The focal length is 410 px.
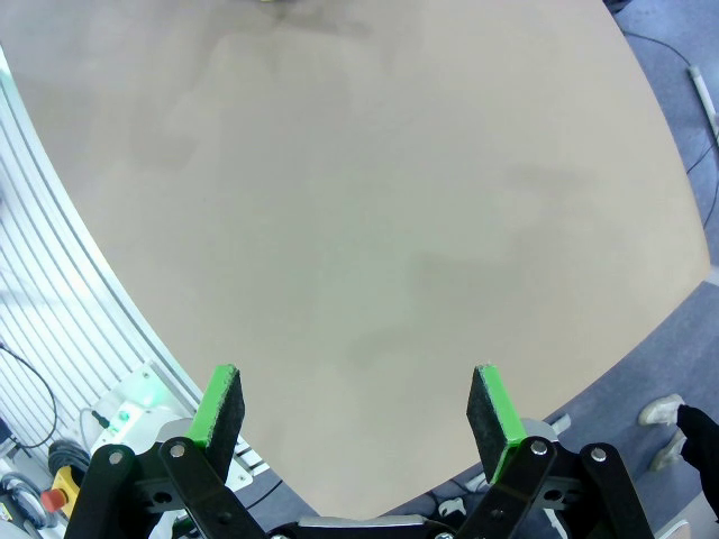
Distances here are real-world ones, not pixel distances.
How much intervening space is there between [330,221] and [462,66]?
0.638 feet

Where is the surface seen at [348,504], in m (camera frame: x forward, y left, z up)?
(0.448, 0.015, -0.279)

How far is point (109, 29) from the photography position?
31.1 centimetres

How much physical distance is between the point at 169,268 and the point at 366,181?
8.19 inches

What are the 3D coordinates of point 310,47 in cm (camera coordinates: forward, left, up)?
(33.3, 4.6, 20.9)

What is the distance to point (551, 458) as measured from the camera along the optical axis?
0.083 meters

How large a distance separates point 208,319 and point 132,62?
272 mm

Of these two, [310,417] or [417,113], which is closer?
[417,113]

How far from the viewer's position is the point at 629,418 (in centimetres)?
146.7

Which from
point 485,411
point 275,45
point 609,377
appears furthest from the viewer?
point 609,377

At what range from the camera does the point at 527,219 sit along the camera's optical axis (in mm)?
381

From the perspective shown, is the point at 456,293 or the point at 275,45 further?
the point at 456,293

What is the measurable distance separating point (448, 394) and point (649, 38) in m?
1.699

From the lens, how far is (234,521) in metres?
0.067

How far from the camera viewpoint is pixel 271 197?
36.2 centimetres

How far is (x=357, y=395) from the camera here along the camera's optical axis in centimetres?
41.2

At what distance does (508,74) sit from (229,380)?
372 millimetres

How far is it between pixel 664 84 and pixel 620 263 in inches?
57.02

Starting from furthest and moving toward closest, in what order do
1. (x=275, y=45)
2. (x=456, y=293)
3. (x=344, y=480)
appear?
1. (x=344, y=480)
2. (x=456, y=293)
3. (x=275, y=45)

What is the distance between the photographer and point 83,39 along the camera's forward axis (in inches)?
12.20

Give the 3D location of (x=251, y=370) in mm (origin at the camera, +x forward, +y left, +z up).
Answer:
(399, 111, -95)

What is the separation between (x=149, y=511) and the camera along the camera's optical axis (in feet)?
0.280

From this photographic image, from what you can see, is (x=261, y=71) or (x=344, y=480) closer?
(x=261, y=71)
